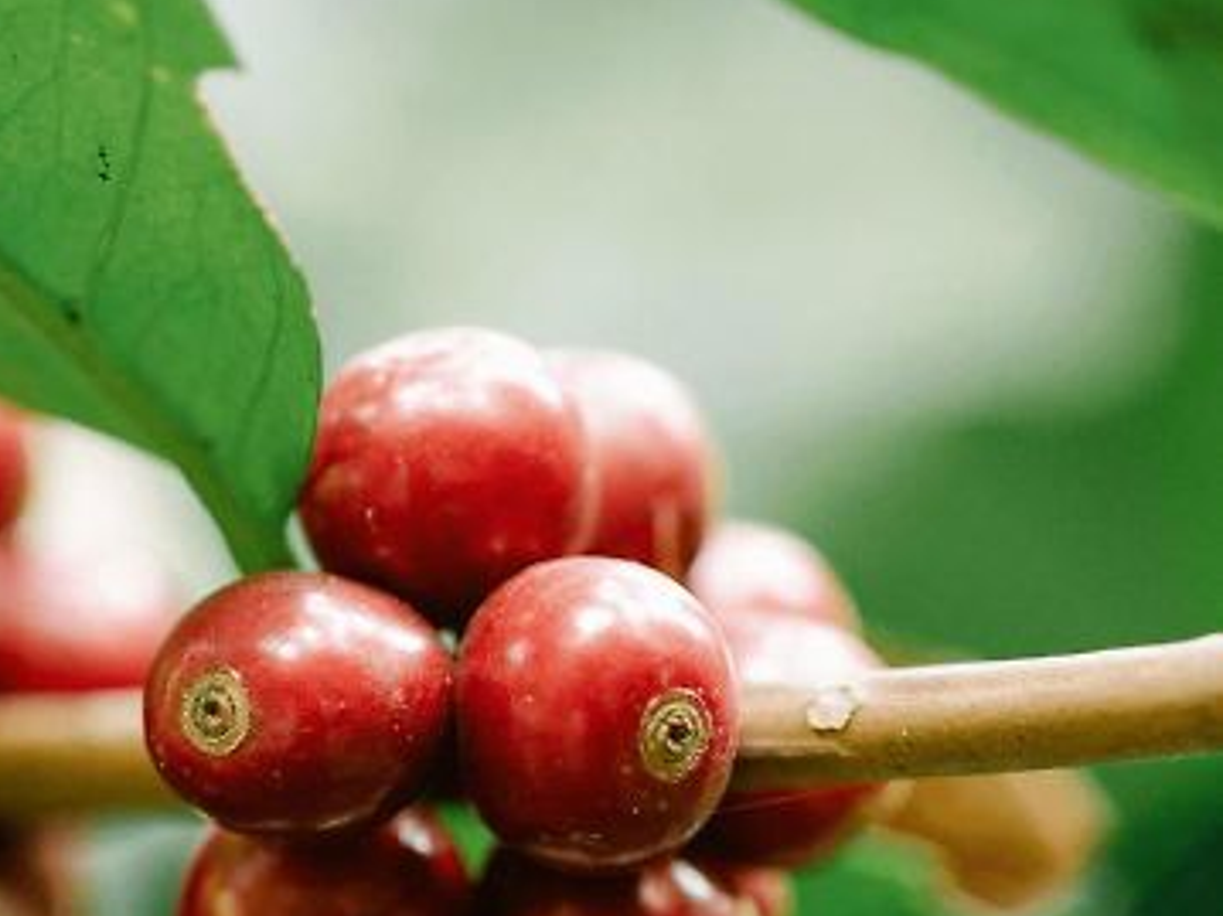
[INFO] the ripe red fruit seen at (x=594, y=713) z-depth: 6 in.
